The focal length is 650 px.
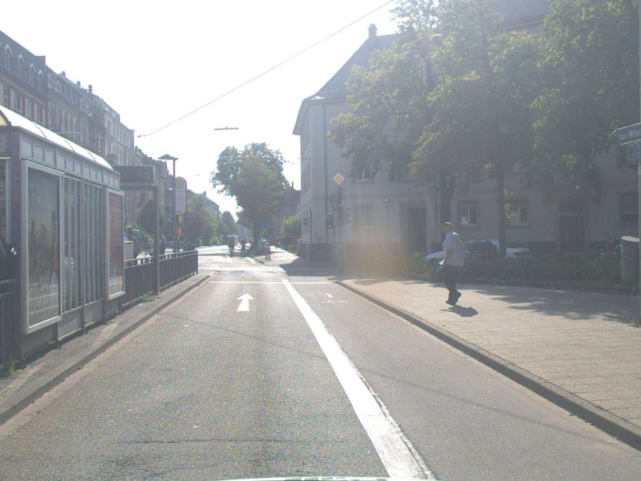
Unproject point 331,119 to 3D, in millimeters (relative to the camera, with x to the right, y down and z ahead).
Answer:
(763, -7730, 43325)

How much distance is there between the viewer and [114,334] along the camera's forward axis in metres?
9.96

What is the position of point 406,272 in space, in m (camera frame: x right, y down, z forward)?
(3.36, 1.19, 25.44)

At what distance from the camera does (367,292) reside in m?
18.5

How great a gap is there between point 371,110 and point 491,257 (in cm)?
1490

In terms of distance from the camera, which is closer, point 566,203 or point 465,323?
point 465,323

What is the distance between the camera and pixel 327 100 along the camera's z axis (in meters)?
42.8

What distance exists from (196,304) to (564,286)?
356 inches

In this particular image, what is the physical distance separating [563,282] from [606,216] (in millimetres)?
21552

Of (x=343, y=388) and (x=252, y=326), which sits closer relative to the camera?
(x=343, y=388)

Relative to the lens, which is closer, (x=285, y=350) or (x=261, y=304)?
(x=285, y=350)

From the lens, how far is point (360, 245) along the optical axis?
42794mm

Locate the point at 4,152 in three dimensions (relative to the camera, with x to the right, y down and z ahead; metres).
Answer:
(-3.48, -0.92, 7.01)

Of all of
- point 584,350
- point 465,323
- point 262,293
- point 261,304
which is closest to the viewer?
point 584,350

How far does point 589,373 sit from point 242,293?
42.9ft

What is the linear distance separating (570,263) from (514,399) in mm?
11957

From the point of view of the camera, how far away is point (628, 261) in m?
10.6

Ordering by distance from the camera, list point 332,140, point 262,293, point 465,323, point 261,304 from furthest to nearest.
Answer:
point 332,140 > point 262,293 > point 261,304 > point 465,323

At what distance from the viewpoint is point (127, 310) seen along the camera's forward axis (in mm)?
13138

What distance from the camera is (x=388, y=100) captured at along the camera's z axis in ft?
117

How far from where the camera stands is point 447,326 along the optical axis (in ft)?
36.1

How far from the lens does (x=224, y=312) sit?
13.7 metres

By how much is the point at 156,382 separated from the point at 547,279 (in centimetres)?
1263
